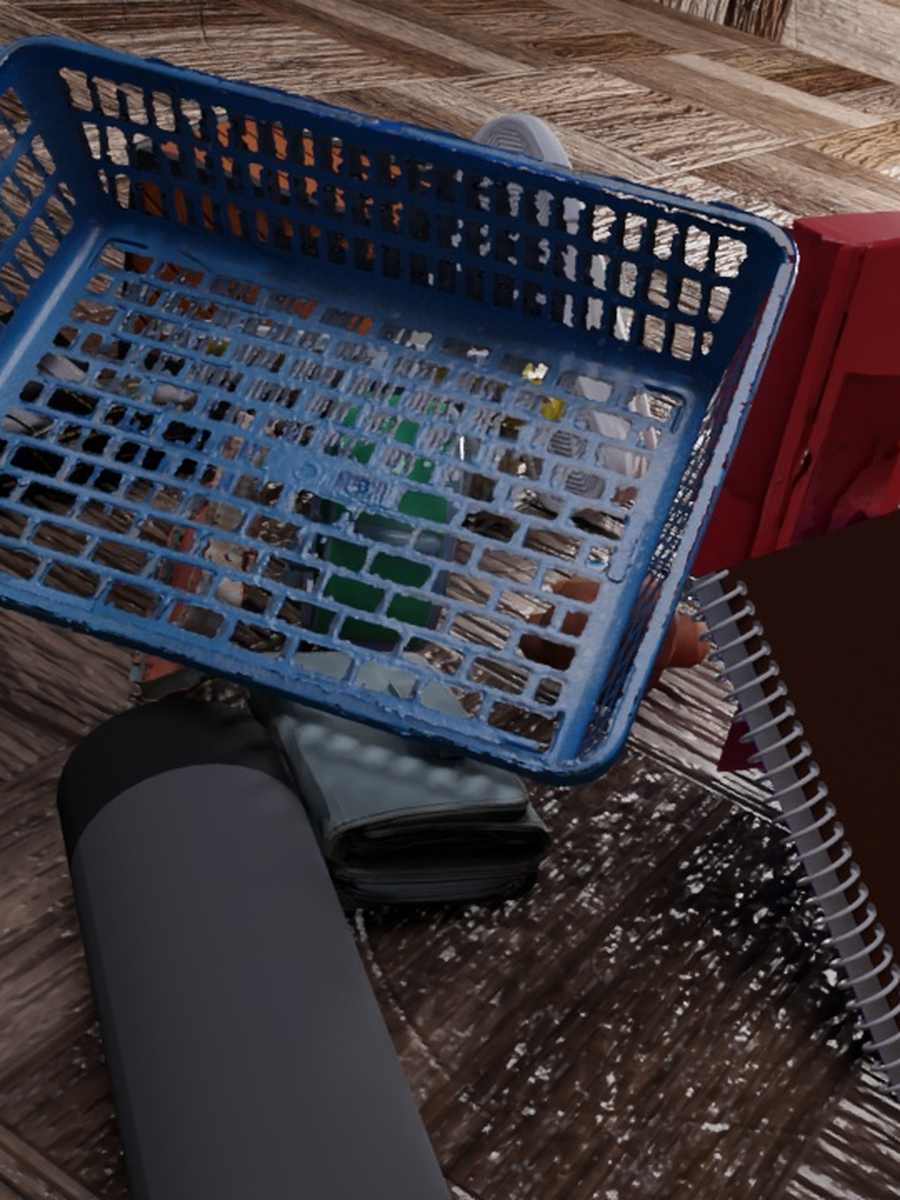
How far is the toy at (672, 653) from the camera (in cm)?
76.9
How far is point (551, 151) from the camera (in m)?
0.89
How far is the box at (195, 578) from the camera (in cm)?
72.8
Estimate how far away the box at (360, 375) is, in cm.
83.9
